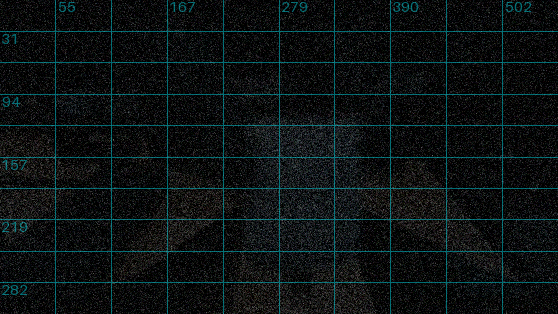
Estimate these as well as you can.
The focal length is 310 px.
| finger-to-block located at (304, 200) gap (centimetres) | 3.2 |
